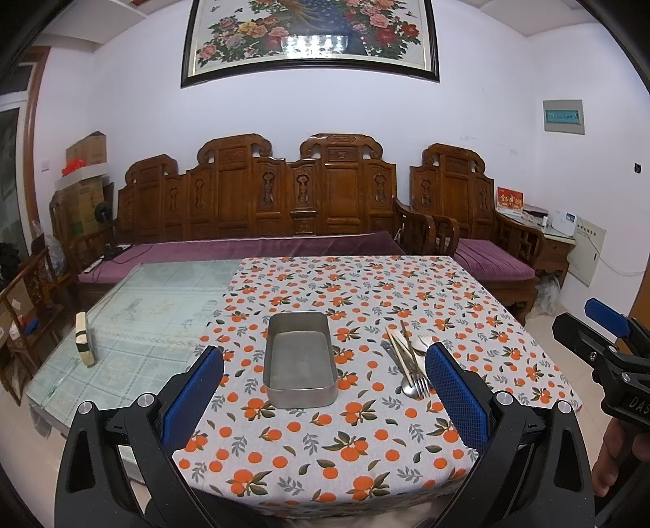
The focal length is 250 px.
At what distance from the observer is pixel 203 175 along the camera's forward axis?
1.44m

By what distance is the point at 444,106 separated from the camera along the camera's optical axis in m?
1.29

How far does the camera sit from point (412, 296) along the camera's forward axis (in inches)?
27.14

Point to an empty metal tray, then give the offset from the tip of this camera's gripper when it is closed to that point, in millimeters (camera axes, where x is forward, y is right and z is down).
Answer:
(300, 362), offset (338, -48, 133)

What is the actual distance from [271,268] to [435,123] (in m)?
1.47

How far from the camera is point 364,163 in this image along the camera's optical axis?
4.769 ft

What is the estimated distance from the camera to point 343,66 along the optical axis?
3.902ft

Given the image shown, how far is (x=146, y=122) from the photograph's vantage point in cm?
125.4

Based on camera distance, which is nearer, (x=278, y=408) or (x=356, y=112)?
(x=278, y=408)

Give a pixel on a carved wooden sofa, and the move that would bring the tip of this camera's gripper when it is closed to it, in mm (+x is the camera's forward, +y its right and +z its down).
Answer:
(264, 211), offset (1372, -375, -441)

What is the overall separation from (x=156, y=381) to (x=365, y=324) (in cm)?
49.2

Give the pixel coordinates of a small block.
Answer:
(83, 337)

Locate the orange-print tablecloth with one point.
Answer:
[366,439]

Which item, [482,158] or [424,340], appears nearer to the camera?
[424,340]

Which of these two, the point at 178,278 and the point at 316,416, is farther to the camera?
the point at 178,278

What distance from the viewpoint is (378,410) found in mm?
368

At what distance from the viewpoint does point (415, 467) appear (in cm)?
26.5

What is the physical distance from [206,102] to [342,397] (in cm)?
184.2

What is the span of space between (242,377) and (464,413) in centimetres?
43.7

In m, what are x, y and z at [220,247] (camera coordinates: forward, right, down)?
(1.367, -0.609, -0.172)

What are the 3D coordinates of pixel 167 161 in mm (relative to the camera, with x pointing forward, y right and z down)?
(1386, -1114, -816)
